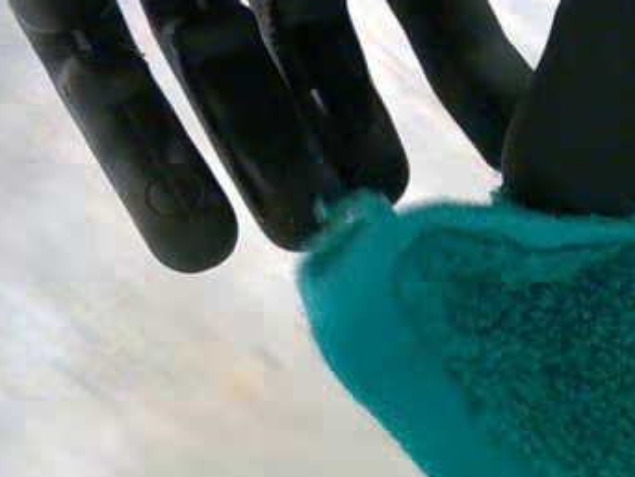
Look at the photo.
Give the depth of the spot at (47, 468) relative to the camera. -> Roughly 61.0 cm.
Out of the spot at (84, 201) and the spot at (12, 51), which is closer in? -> Looks like the spot at (84, 201).
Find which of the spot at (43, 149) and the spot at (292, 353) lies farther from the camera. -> It would be the spot at (43, 149).
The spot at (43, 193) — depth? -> Roughly 77.3 cm.
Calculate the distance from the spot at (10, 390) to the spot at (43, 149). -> That's roughly 27.3 cm.
